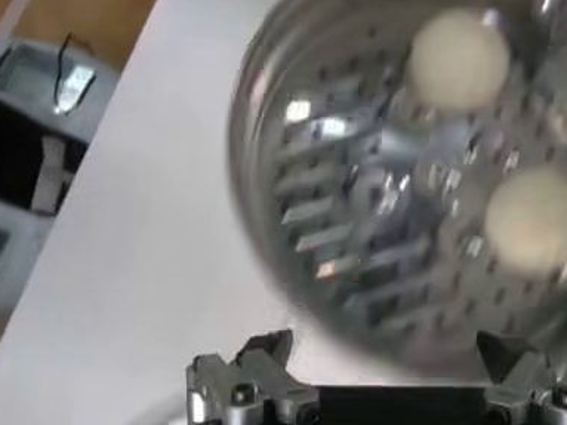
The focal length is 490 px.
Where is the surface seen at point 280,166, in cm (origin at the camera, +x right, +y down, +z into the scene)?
(-0.1, -3.4, 37.1)

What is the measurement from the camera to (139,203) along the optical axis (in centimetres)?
52.3

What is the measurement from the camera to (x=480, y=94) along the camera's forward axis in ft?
1.138

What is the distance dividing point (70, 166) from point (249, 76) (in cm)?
88.2

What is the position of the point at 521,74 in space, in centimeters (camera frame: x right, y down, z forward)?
(19.4, -11.3, 37.2)

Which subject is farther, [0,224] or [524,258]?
[0,224]

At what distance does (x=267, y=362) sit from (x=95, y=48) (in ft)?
4.631

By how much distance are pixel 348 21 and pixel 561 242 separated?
9.26 inches

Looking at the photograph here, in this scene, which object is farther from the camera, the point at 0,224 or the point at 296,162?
the point at 0,224

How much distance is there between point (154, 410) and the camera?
1.556 feet

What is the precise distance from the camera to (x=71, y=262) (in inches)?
20.16

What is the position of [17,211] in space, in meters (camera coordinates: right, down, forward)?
(-0.511, -0.001, 1.039)

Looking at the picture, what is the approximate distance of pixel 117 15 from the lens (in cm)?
142.7

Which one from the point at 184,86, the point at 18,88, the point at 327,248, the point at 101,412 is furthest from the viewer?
the point at 18,88

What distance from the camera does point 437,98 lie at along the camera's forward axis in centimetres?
36.1

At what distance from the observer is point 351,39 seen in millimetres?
388

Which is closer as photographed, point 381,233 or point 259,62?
point 259,62

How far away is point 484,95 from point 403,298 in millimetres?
165

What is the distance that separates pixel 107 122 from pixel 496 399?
0.498 m

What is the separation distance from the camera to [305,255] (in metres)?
0.356

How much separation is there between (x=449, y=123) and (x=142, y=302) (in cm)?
33.5

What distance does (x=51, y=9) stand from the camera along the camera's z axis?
1.439 m

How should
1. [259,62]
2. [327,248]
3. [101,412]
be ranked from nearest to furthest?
[259,62]
[327,248]
[101,412]
